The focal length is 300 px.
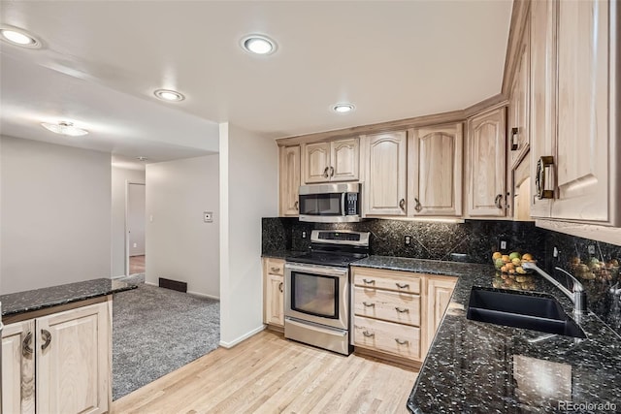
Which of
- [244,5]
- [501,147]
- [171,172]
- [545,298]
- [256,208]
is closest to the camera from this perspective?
[244,5]

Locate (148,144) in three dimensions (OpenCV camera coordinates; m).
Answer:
(-2.29, -0.88, 4.22)

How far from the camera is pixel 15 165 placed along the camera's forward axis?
13.1 ft

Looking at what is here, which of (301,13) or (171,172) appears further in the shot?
(171,172)

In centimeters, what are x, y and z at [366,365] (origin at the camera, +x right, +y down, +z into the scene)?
(52, 146, 276)

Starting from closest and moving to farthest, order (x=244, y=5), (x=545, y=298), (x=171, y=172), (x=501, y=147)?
(x=244, y=5) < (x=545, y=298) < (x=501, y=147) < (x=171, y=172)

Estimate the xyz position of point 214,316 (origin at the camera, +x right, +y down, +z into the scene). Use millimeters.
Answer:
(-1272, 1460, 3969)

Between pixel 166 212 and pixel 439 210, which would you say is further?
pixel 166 212

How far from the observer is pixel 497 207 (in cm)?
241

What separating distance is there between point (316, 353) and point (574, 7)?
307cm

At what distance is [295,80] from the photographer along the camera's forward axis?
6.62 ft

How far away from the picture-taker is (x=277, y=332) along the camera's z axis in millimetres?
3465

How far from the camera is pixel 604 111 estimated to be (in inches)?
17.6

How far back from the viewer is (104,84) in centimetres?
207

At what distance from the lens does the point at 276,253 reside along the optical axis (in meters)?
3.55

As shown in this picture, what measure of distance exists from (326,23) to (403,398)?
2542mm

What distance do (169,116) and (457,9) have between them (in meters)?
2.60

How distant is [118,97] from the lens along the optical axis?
2.41 meters

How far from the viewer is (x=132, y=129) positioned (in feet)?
11.2

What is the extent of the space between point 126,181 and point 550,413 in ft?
25.2

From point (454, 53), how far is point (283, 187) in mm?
2420

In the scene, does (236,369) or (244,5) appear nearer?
(244,5)

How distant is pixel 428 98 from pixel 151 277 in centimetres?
564
